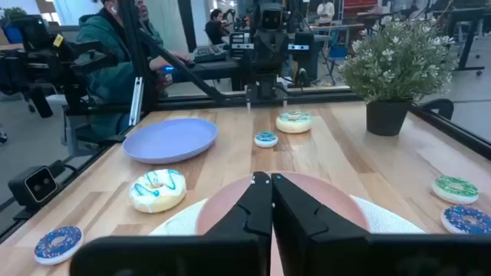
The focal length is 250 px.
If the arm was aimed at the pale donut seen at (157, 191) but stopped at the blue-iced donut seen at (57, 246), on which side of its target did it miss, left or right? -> Left
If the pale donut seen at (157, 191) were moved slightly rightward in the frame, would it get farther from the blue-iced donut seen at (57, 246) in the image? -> Yes
